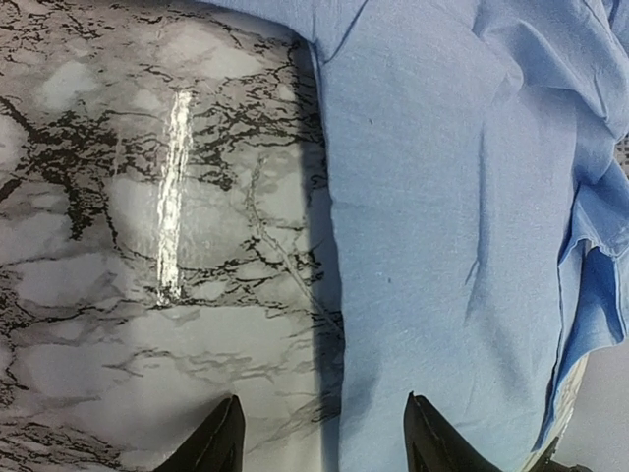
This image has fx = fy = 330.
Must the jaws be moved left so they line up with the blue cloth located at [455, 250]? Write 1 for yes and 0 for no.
0
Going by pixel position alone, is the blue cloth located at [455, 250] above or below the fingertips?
above
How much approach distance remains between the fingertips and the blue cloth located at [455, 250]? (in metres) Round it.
0.07 metres
